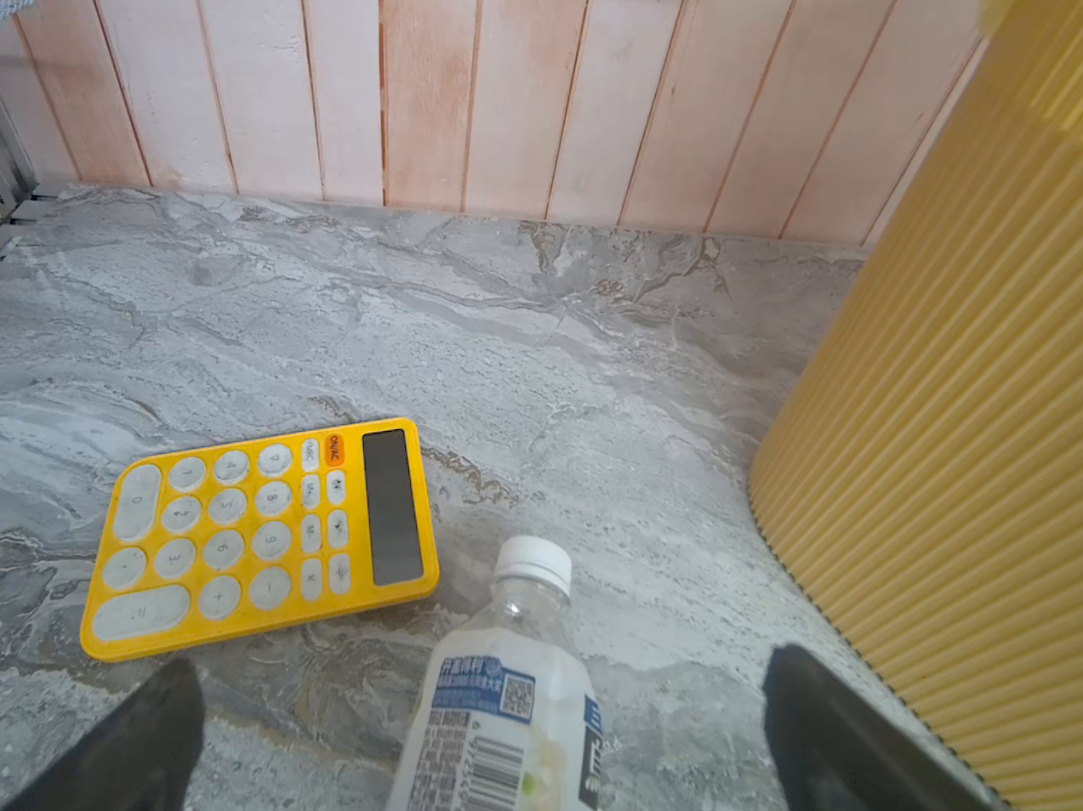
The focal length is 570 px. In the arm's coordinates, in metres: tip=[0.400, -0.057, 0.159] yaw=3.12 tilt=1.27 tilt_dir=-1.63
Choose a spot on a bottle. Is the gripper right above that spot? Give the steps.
Bottle: at (497, 785)
Spot straight below the gripper: (457, 794)
Gap right in the image ≈ 0.010 m
Gap up in the image ≈ 0.002 m
Image right, in the arm's axes = (cos(yaw), sin(yaw)) = (cos(3.12), sin(3.12)) = (-1.000, 0.022)
Image up, in the arm's axes = (-sin(yaw), cos(yaw)) = (-0.022, -1.000)
Move = gap right × image right + gap up × image up = 0.010 × (-1.000, 0.022) + 0.002 × (-0.022, -1.000) = (-0.010, -0.002) m
Target = tip + move = (0.400, -0.057) + (-0.010, -0.002) = (0.390, -0.059) m
Length of the move = √((-0.010)² + (-0.002)²) = 0.010 m
Lined up (within 0.02 m)? 0.010 < 0.02, so yes
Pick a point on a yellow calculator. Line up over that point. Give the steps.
Yellow calculator: at (282, 530)
Spot straight below the gripper: (457, 794)
Gap right in the image ≈ -0.076 m
Gap up in the image ≈ 0.093 m
Image right, in the arm's axes = (cos(yaw), sin(yaw)) = (cos(3.12), sin(3.12)) = (-1.000, 0.022)
Image up, in the arm's axes = (-sin(yaw), cos(yaw)) = (-0.022, -1.000)
Move = gap right × image right + gap up × image up = -0.076 × (-1.000, 0.022) + 0.093 × (-0.022, -1.000) = (0.074, -0.095) m
Target = tip + move = (0.400, -0.057) + (0.074, -0.095) = (0.474, -0.152) m
Length of the move = √(0.074² + (-0.095)²) = 0.120 m
Lined up already (within 0.02 m)? 0.120 ≥ 0.02, so no
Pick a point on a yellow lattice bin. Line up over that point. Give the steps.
Yellow lattice bin: at (1036, 473)
Spot straight below the gripper: (457, 794)
Gap right in the image ≈ 0.163 m
Gap up in the image ≈ 0.062 m
Image right, in the arm's axes = (cos(yaw), sin(yaw)) = (cos(3.12), sin(3.12)) = (-1.000, 0.022)
Image up, in the arm's axes = (-sin(yaw), cos(yaw)) = (-0.022, -1.000)
Move = gap right × image right + gap up × image up = 0.163 × (-1.000, 0.022) + 0.062 × (-0.022, -1.000) = (-0.164, -0.058) m
Target = tip + move = (0.400, -0.057) + (-0.164, -0.058) = (0.236, -0.115) m
Length of the move = √((-0.164)² + (-0.058)²) = 0.174 m
Lined up already (within 0.02 m)? 0.174 ≥ 0.02, so no
